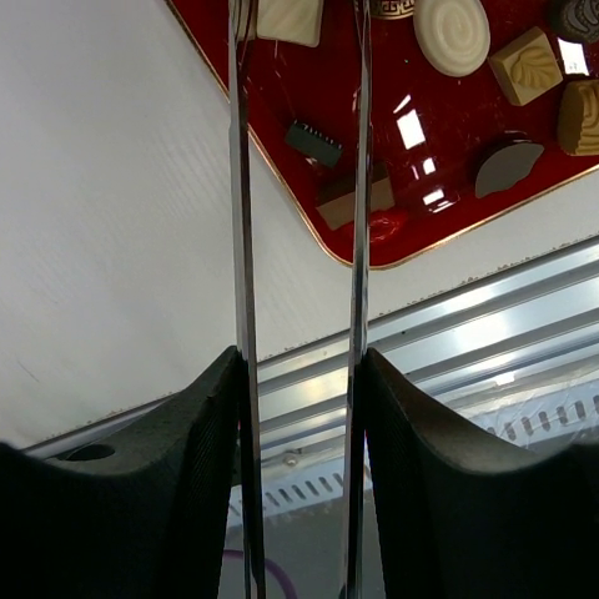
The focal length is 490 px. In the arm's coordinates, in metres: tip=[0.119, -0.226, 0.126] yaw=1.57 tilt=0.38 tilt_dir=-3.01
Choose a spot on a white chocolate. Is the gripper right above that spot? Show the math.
White chocolate: pixel (453, 34)
Going straight down, the gripper lands at: (313, 243)
Gap right in the picture ≈ 0.054 m
Gap up in the picture ≈ 0.089 m
Picture right, in the arm's axes = (cos(yaw), sin(yaw)) = (cos(1.57), sin(1.57)) = (0.001, 1.000)
Picture up, in the arm's axes = (-sin(yaw), cos(yaw)) = (-1.000, 0.001)
Move = gap right · picture right + gap up · picture up = 0.054 · (0.001, 1.000) + 0.089 · (-1.000, 0.001) = (-0.089, 0.054) m
Goal = tip + move = (0.119, -0.226) + (-0.089, 0.054) = (0.030, -0.172) m
Distance to move = √((-0.089)² + 0.054²) = 0.104 m
Lined up (within 0.02 m)? 0.104 ≥ 0.02, so no
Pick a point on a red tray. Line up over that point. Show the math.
Red tray: pixel (303, 84)
Going straight down, the gripper lands at: (313, 243)
Gap right in the picture ≈ -0.005 m
Gap up in the picture ≈ 0.069 m
Picture right, in the arm's axes = (cos(yaw), sin(yaw)) = (cos(1.57), sin(1.57)) = (0.001, 1.000)
Picture up, in the arm's axes = (-sin(yaw), cos(yaw)) = (-1.000, 0.001)
Move = gap right · picture right + gap up · picture up = -0.005 · (0.001, 1.000) + 0.069 · (-1.000, 0.001) = (-0.069, -0.005) m
Goal = tip + move = (0.119, -0.226) + (-0.069, -0.005) = (0.050, -0.231) m
Distance to move = √((-0.069)² + (-0.005)²) = 0.069 m
Lined up before moving (within 0.02 m)? 0.069 ≥ 0.02, so no
